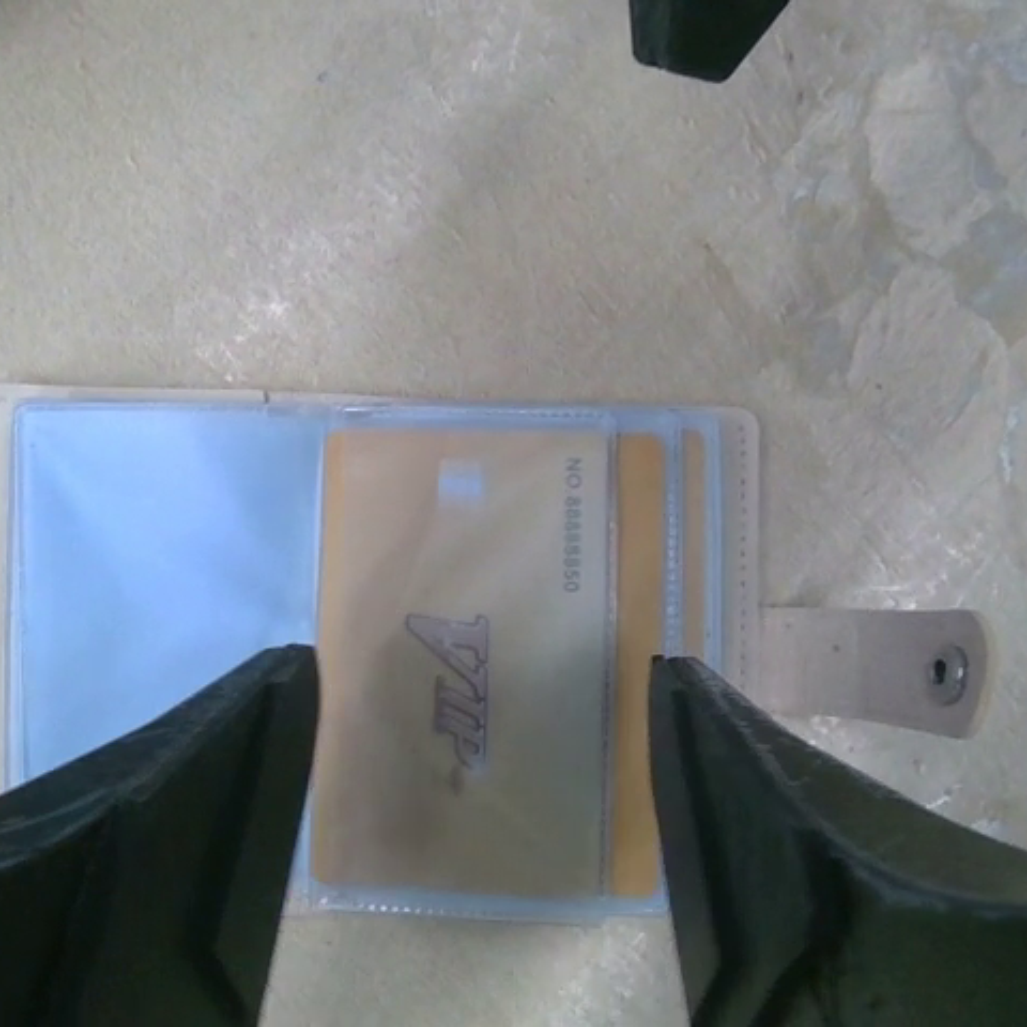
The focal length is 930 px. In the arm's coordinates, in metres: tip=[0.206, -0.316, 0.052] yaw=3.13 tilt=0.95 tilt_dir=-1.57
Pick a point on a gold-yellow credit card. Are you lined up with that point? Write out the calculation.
Gold-yellow credit card: at (465, 645)
Where the gripper would land if lowered vertically: (489, 663)
Offset right in the picture: about -0.005 m
Offset up in the picture: about 0.003 m
Picture right, in the arm's axes = (cos(yaw), sin(yaw)) = (cos(3.13), sin(3.13)) = (-1.000, 0.012)
Picture up, in the arm's axes = (-sin(yaw), cos(yaw)) = (-0.012, -1.000)
Move = offset right * picture right + offset up * picture up = -0.005 * (-1.000, 0.012) + 0.003 * (-0.012, -1.000) = (0.005, -0.003) m
Target = tip + move = (0.206, -0.316) + (0.005, -0.003) = (0.211, -0.319) m
Distance to move = sqrt(0.005^2 + (-0.003)^2) = 0.006 m
Lined up (within 0.02 m)? 0.006 < 0.02, so yes
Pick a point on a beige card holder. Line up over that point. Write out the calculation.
Beige card holder: at (724, 538)
Where the gripper would land if lowered vertically: (489, 663)
Offset right in the picture: about 0.048 m
Offset up in the picture: about 0.025 m
Picture right, in the arm's axes = (cos(yaw), sin(yaw)) = (cos(3.13), sin(3.13)) = (-1.000, 0.012)
Picture up, in the arm's axes = (-sin(yaw), cos(yaw)) = (-0.012, -1.000)
Move = offset right * picture right + offset up * picture up = 0.048 * (-1.000, 0.012) + 0.025 * (-0.012, -1.000) = (-0.048, -0.024) m
Target = tip + move = (0.206, -0.316) + (-0.048, -0.024) = (0.158, -0.340) m
Distance to move = sqrt((-0.048)^2 + (-0.024)^2) = 0.054 m
Lined up before the move (within 0.02 m)? 0.054 >= 0.02, so no
